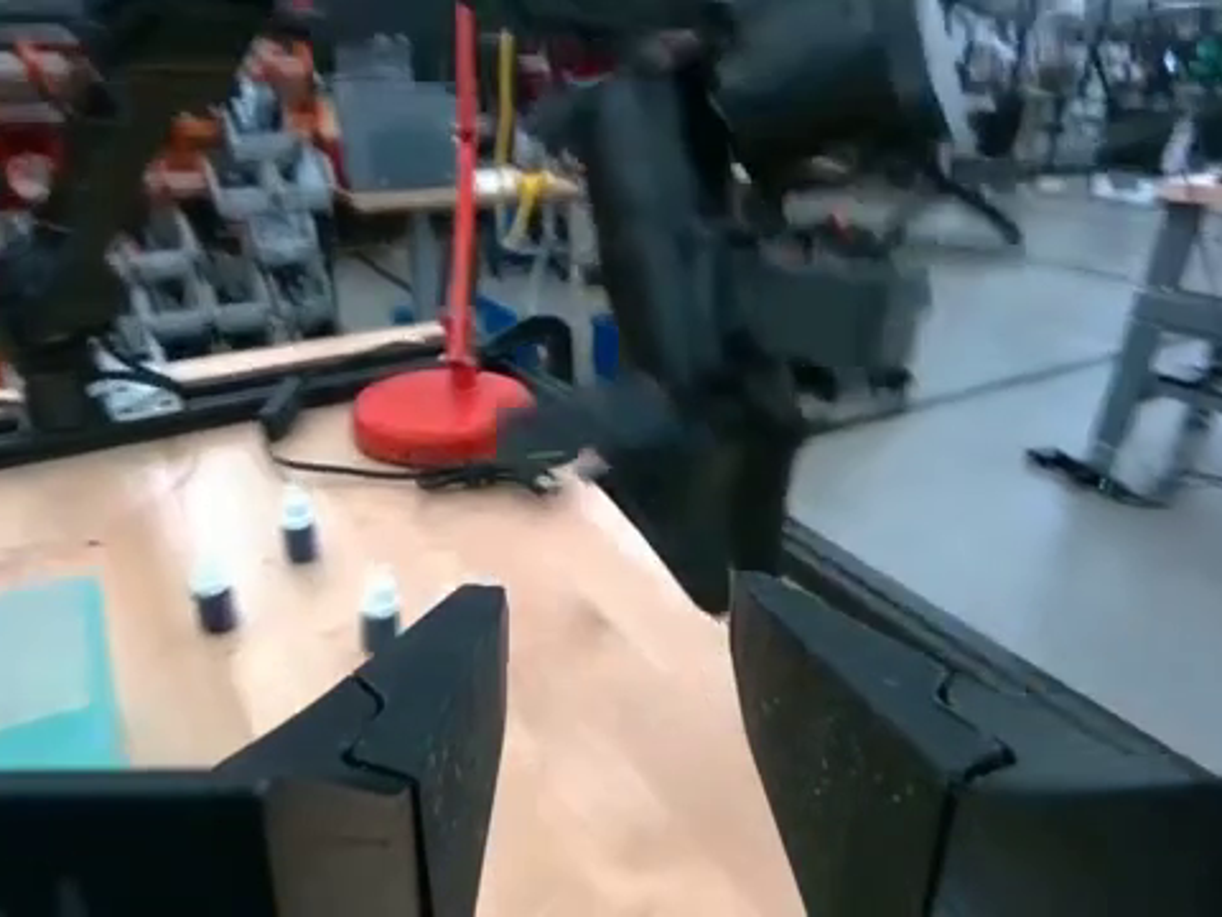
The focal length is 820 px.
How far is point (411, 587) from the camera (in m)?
0.477
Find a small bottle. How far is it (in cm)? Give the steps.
Position in the image: (296, 523)
Edges: (292, 484), (302, 565)
Span in pixels = sqrt((302 - 292)**2 + (565 - 484)**2) = 82 px
Real span ~ 5.0 cm
Depth = focal length * real span / span in pixels = 820 * 5.0 / 82 = 50.0 cm
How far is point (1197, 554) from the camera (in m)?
2.008
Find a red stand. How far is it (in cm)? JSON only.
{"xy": [426, 411], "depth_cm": 64.1}
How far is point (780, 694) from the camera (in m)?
0.089
